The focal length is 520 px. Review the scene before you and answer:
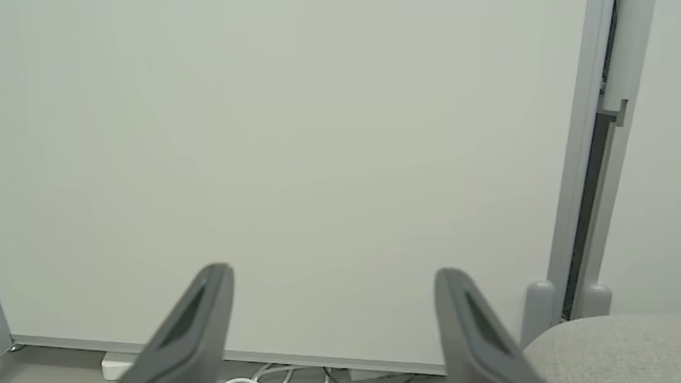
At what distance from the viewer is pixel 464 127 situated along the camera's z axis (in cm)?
70.3

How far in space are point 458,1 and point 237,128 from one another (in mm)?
337

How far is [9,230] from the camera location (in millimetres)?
865

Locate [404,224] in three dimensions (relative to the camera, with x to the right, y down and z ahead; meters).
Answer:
(0.092, 0.049, 0.757)

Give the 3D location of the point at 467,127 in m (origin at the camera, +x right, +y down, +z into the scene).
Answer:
(0.168, -0.084, 0.702)

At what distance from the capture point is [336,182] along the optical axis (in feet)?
2.468

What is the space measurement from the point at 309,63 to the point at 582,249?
47.7 centimetres

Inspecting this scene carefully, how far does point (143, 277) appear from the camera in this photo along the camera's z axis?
2.800 feet

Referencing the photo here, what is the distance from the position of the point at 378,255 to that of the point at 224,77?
33.8 cm

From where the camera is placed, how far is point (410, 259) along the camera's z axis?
772 millimetres

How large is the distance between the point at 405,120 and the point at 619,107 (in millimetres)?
271

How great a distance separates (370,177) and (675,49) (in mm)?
406

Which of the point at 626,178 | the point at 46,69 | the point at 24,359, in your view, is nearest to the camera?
the point at 626,178

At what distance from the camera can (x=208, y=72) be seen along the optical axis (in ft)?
2.402

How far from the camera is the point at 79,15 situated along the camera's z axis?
0.736 m

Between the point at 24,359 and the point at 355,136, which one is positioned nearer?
the point at 355,136

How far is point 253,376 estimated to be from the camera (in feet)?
2.985

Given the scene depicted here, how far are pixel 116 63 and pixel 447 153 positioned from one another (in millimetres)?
481

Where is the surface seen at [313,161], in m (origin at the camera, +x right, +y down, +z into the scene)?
(-0.041, -0.042, 0.748)

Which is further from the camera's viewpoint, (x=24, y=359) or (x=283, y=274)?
(x=24, y=359)

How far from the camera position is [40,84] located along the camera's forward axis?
77.5 cm

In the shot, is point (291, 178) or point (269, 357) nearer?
point (291, 178)

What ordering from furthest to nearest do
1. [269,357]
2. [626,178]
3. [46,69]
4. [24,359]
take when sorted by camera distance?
[24,359], [269,357], [46,69], [626,178]
